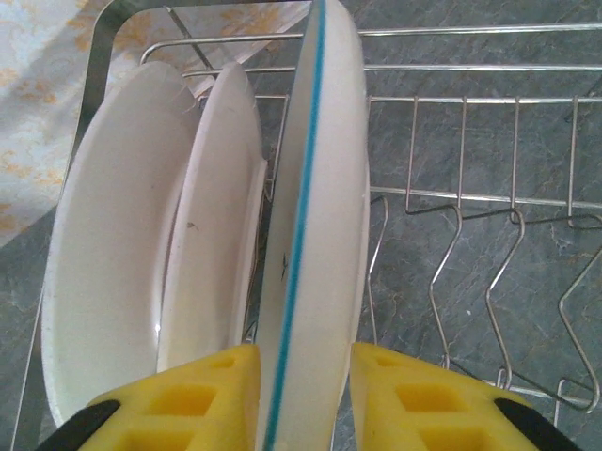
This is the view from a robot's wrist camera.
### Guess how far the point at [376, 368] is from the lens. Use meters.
About 0.075m from the camera.

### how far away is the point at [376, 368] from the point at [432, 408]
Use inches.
It comes to 0.5in.

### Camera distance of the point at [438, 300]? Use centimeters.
Looks like 24.5cm.

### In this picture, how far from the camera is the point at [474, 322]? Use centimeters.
It's roughly 23.8cm from the lens.

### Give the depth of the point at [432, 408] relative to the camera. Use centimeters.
Estimated at 7.2cm.

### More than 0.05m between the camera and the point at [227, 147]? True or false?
true

